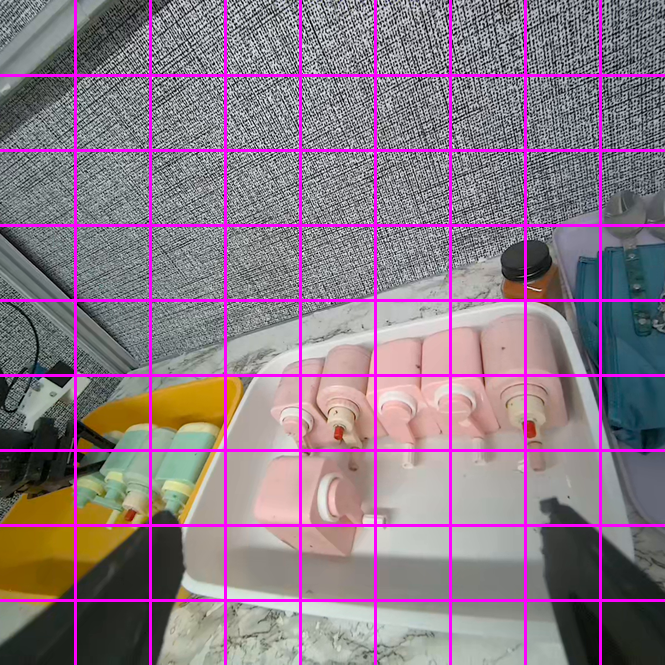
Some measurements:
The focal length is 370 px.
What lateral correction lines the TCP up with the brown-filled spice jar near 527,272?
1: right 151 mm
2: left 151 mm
1
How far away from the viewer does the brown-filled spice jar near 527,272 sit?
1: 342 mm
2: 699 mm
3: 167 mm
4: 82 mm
1
